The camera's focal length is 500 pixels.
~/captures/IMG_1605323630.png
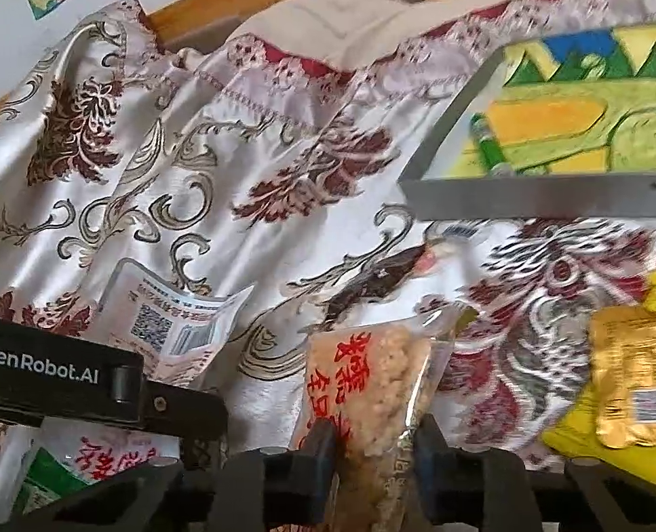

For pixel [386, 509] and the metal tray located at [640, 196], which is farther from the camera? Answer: The metal tray located at [640, 196].
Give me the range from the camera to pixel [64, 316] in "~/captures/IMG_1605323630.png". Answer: 33.8 centimetres.
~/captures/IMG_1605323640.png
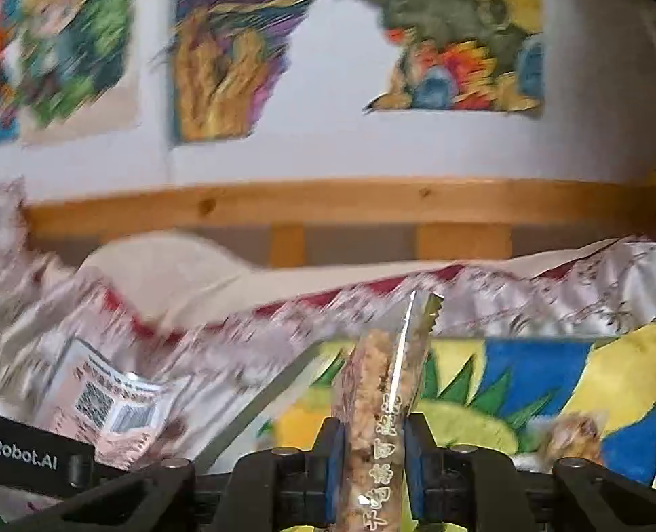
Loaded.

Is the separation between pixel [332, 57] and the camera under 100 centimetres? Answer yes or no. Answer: Yes.
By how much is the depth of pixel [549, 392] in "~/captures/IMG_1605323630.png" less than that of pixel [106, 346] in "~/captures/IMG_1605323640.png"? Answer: 33.9 centimetres.
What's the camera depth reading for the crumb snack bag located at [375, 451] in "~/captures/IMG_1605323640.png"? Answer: 12.1 centimetres.
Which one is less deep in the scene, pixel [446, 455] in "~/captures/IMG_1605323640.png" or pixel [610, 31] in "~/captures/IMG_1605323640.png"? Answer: Pixel [446, 455] in "~/captures/IMG_1605323640.png".
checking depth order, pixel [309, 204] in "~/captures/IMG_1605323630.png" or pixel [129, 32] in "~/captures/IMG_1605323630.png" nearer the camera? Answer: Pixel [309, 204] in "~/captures/IMG_1605323630.png".
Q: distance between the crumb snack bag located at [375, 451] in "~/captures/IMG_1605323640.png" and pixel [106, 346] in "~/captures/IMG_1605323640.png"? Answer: 49.1 centimetres.
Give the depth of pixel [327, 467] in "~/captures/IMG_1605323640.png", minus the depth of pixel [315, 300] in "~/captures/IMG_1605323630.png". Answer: -20.5 centimetres.
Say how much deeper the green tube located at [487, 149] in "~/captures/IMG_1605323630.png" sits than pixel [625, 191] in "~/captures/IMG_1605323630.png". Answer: 13.5 centimetres.
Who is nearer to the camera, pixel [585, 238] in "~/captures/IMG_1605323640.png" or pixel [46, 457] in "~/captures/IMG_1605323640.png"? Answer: Pixel [46, 457] in "~/captures/IMG_1605323640.png".
